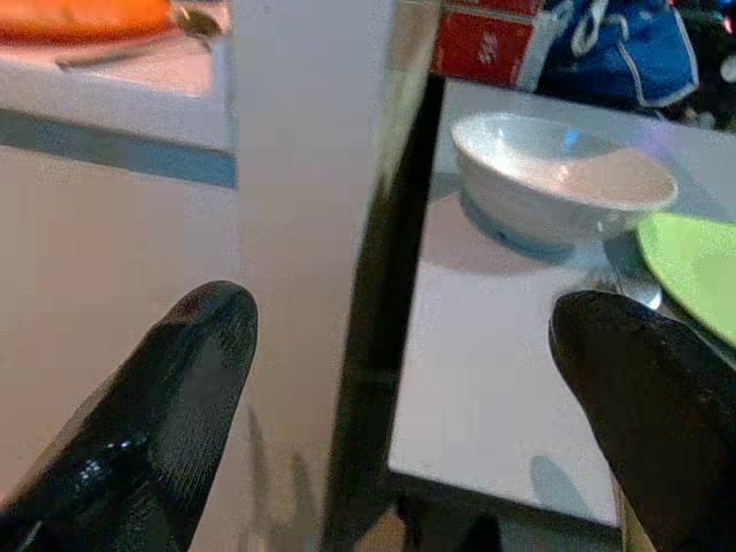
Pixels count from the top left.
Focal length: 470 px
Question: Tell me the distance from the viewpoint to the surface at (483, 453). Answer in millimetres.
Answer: 181 mm.

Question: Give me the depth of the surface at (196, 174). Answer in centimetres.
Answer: 31.8 cm.

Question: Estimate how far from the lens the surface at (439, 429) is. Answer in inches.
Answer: 7.4 in.

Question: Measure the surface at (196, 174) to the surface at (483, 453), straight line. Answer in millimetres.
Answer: 254 mm.

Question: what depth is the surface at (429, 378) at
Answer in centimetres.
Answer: 21.0 cm.

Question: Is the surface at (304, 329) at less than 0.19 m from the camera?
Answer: No.

